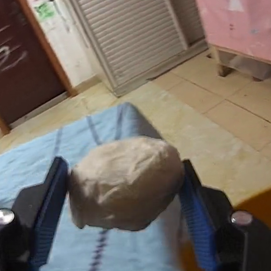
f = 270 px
- Tell me how wide the crumpled pale wad near x=125, y=183 is. Reply in plain English.
- The crumpled pale wad near x=125, y=183: about 1.8 inches.
